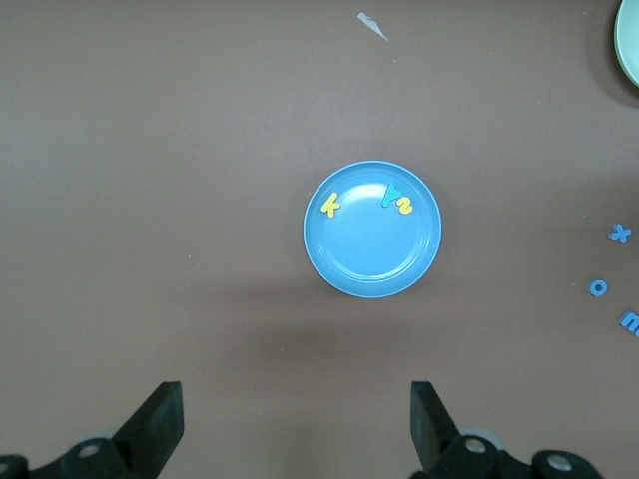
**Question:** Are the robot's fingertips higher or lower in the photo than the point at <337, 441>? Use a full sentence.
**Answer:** In the photo, the robot's fingertips appear higher than the point at <337, 441>.

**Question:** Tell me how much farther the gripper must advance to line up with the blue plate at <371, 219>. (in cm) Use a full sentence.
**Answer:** To be level with the blue plate at <371, 219>, the gripper must still advance 40.9 centimetres.

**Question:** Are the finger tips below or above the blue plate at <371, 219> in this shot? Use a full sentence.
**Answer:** In the shot, the finger tips are below the blue plate at <371, 219>.

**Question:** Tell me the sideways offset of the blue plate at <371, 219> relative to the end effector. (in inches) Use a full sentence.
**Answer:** The sideways correction needed to align the end effector with the blue plate at <371, 219> is 3.2 inches right.

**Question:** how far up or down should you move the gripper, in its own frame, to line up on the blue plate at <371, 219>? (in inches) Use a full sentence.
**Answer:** The gripper's vertical error to the blue plate at <371, 219>, expressed in its own frame, is 2.5 inches up.

